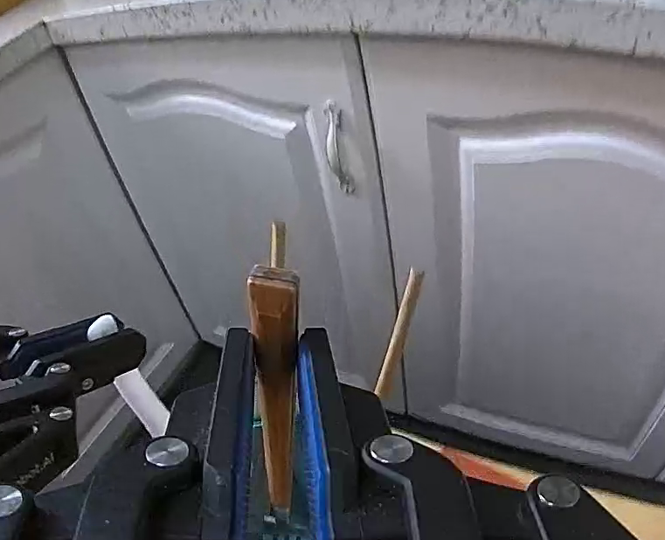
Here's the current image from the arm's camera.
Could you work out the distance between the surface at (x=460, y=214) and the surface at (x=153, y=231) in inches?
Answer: 21
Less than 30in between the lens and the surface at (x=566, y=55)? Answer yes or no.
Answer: yes
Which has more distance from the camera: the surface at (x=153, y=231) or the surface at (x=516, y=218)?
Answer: surface at (x=153, y=231)
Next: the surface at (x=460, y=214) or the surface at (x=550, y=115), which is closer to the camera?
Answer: surface at (x=550, y=115)
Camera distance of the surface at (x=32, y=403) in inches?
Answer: 6
